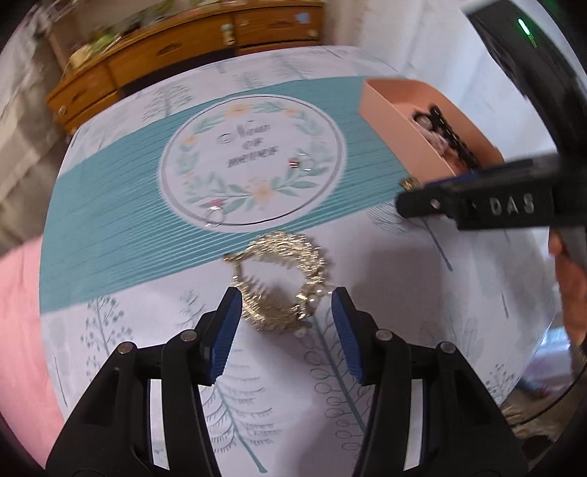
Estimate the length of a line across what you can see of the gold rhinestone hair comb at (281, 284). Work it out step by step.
Real span ≈ 7.2 cm
Edge pixels: (267, 234), (295, 329)
Span in pixels = sqrt((295 - 267)^2 + (329 - 234)^2) = 99 px
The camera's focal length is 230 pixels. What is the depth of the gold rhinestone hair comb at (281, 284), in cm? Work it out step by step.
Distance from the camera = focal length * real span / span in pixels = 230 * 7.2 / 99 = 16.7 cm
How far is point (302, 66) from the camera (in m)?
0.311
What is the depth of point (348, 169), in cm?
20.7
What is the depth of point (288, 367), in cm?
13.6
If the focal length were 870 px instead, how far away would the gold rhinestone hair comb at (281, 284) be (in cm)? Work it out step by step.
Distance from the camera = focal length * real span / span in pixels = 870 * 7.2 / 99 = 63.3 cm
